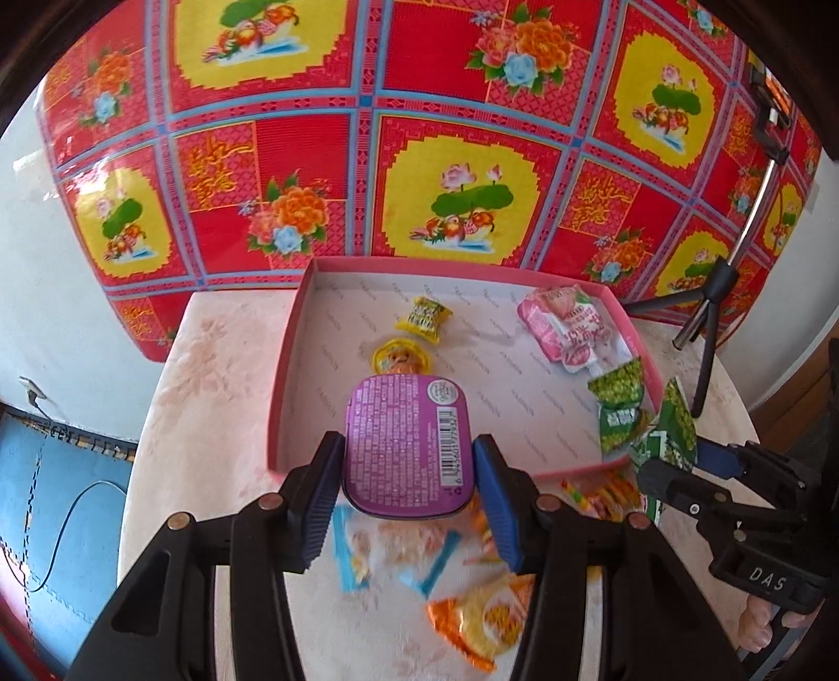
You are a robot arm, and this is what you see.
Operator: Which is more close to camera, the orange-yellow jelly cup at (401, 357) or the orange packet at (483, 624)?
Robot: The orange packet.
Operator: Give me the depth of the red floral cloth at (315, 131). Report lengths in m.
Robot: 0.162 m.
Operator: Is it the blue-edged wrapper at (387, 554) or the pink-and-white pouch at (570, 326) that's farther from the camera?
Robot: The pink-and-white pouch.
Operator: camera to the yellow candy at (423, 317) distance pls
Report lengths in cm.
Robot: 22.6 cm.
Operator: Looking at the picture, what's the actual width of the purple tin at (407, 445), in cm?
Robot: 4.5 cm.
